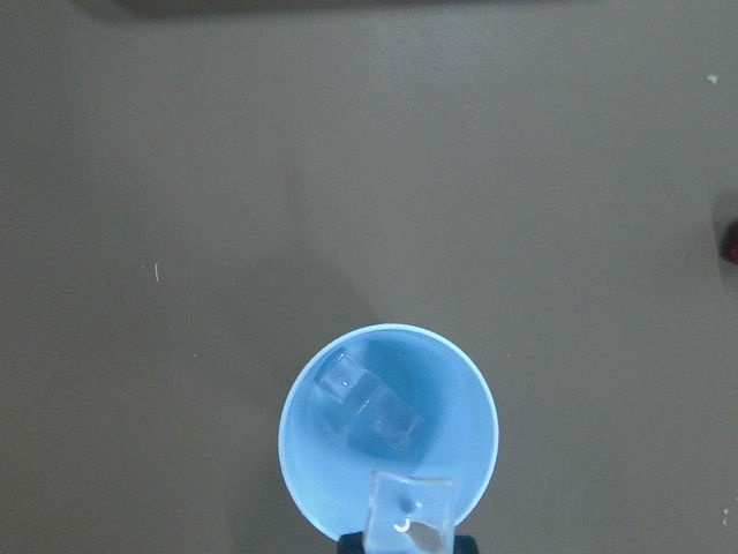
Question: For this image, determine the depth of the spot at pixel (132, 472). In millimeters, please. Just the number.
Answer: 250

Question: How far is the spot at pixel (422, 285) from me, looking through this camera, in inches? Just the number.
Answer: 10.6

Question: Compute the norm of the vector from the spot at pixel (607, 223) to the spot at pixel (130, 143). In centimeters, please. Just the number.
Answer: 24.3

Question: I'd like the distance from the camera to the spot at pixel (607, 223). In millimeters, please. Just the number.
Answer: 282

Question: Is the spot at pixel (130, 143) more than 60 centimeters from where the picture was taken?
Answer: Nope

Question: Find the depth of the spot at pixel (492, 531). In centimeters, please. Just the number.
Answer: 26.8

